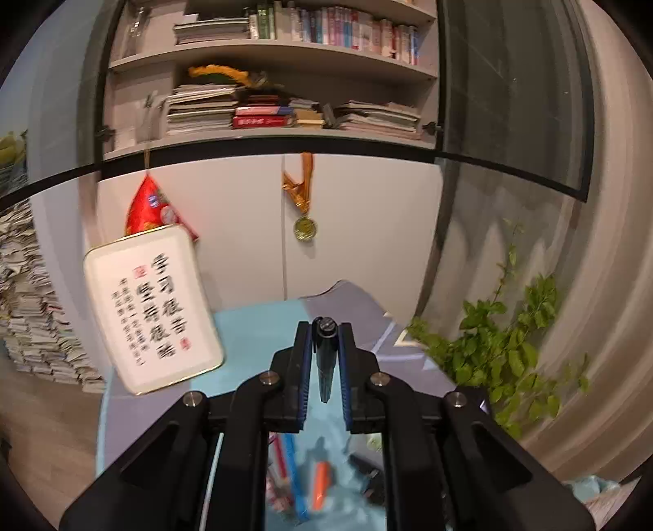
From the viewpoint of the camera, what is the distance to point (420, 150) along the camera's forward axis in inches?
28.28

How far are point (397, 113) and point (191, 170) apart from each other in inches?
26.72

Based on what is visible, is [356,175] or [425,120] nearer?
[356,175]

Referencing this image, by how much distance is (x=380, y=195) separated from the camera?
71.4 centimetres

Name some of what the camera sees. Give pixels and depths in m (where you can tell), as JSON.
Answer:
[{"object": "black pen", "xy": [325, 360], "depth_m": 0.122}, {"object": "orange marker", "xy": [321, 484]}, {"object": "blue pen", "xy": [293, 471], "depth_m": 0.225}]

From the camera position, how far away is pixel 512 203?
0.582 metres

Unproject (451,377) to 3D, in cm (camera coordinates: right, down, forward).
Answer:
(31.1, 27.8, 53.0)

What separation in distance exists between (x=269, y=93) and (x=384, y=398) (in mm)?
847

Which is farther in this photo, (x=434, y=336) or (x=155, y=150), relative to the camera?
(x=434, y=336)

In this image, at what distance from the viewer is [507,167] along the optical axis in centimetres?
51.1

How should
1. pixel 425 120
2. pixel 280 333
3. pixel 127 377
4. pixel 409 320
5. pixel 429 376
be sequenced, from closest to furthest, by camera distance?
pixel 127 377, pixel 429 376, pixel 280 333, pixel 425 120, pixel 409 320

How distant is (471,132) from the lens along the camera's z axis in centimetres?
63.2

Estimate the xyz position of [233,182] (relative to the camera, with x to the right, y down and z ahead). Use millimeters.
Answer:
(-232, -207, 559)

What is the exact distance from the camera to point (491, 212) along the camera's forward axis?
0.673 meters

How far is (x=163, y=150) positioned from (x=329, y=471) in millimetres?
719

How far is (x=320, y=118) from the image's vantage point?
63.4cm

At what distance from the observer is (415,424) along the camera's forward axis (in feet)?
0.182

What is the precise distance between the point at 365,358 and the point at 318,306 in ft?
1.504
